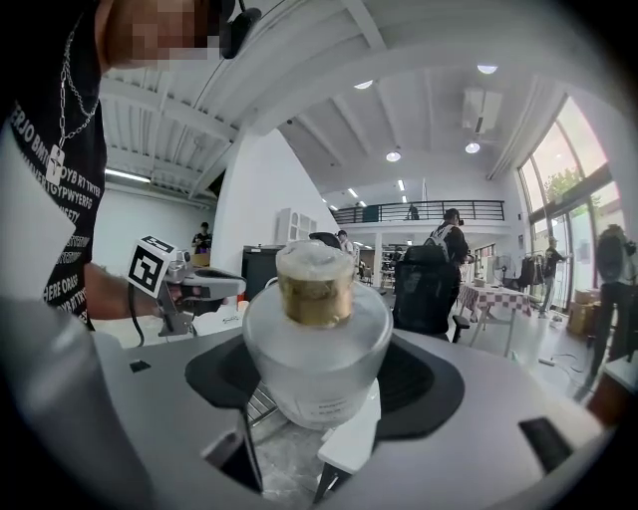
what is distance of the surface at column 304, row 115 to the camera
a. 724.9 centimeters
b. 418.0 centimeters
b.
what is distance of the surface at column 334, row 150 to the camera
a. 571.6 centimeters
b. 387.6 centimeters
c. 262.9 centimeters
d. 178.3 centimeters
a.
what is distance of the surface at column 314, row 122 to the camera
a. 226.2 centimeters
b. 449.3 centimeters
b.
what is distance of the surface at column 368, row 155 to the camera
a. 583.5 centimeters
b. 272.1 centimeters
a.
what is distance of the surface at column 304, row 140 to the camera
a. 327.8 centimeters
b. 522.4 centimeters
b.
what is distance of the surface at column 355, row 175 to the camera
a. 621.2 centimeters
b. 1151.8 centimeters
a.
